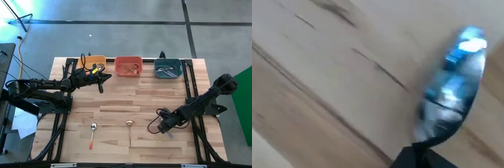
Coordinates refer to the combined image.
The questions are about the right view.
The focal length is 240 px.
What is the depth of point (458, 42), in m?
0.10
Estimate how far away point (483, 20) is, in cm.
10.1
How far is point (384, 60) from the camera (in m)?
0.11
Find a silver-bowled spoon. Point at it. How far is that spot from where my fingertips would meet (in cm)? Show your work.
Where the fingertips would meet: at (424, 156), depth ≈ 10.9 cm
Silver-bowled spoon: at (449, 94), depth ≈ 10.0 cm
Ahead = object depth - fingertip depth = 10.0 - 10.9 = -0.9 cm
Right of the fingertips ≈ 1.0 cm
Down from the fingertips ≈ -2.7 cm
Straight-line distance = √(ahead² + right² + down²) = √((-0.9)² + 1.0² + (-2.7)²) = 3.0 cm
